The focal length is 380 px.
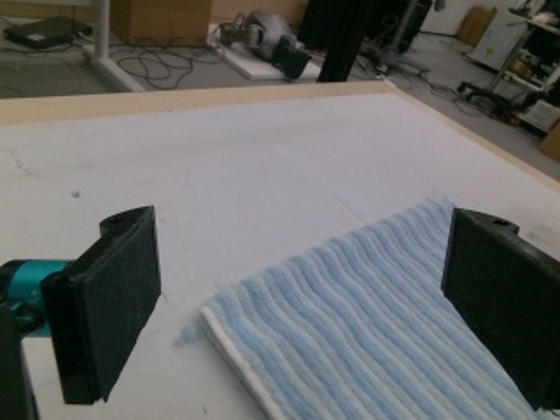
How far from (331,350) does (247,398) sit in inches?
2.18

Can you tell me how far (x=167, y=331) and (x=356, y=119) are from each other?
1.217 feet

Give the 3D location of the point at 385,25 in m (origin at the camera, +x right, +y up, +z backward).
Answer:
(0.948, 1.659, -3.436)

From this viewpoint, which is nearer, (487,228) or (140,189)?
(487,228)

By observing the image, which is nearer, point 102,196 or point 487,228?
point 487,228

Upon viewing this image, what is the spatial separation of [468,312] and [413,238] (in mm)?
231

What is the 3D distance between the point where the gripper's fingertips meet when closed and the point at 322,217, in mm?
190

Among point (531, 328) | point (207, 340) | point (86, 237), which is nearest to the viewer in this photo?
point (531, 328)

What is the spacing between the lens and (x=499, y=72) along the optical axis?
11.787ft

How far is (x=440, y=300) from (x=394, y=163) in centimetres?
18.6

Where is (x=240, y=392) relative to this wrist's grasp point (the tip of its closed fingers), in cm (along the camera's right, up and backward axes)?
(-2.3, -7.8, -6.3)

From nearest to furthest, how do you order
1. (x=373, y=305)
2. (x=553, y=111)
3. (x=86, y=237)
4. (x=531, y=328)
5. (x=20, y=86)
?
(x=531, y=328) → (x=86, y=237) → (x=373, y=305) → (x=20, y=86) → (x=553, y=111)

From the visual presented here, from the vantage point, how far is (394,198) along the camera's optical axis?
0.357 m

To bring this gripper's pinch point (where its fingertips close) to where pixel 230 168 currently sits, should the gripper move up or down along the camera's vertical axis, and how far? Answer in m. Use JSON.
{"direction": "up", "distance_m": 0.042}

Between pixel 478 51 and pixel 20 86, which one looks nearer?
pixel 20 86

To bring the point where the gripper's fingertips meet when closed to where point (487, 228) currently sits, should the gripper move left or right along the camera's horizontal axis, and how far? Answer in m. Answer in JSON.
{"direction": "right", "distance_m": 0.042}

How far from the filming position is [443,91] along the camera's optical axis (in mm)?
3253

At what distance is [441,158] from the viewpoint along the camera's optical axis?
46.2cm

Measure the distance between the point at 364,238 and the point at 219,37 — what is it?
2.459 metres

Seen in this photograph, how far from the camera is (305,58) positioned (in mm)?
2335

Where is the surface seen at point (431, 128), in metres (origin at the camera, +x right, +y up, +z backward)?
(0.210, 0.113, -0.537)

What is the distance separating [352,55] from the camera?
1409mm

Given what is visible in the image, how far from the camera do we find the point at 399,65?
3.452 meters

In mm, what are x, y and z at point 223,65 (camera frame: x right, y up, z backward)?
(-348, 882, -2304)

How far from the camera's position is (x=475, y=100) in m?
3.295

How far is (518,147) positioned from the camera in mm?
2656

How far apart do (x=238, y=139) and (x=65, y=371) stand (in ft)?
1.014
